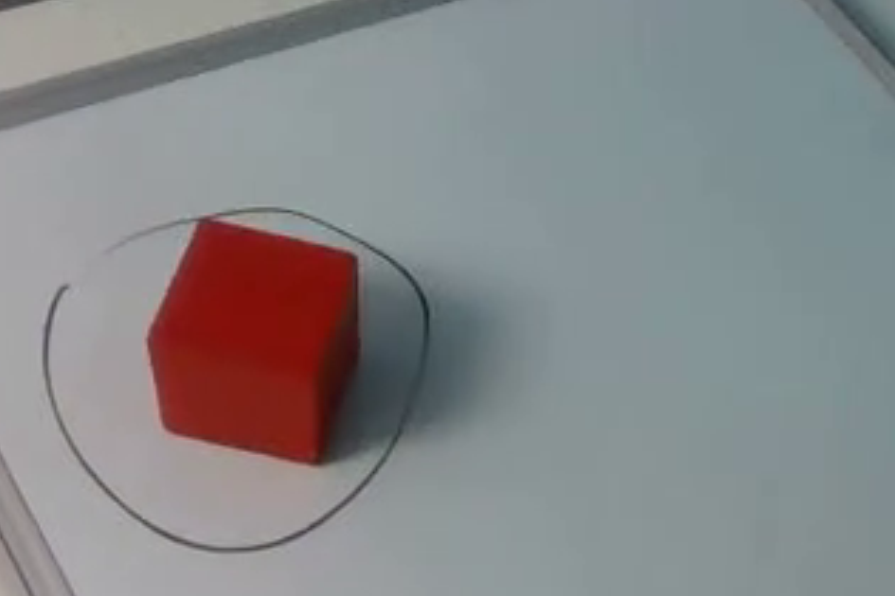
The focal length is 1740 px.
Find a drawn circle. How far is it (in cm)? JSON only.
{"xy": [208, 498], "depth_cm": 53.6}
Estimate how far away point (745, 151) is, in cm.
66.1
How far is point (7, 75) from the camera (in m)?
0.635
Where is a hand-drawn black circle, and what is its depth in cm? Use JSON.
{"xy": [160, 532], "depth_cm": 52.9}
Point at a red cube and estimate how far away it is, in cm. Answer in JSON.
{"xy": [254, 333], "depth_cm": 50.9}
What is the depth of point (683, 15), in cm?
70.1
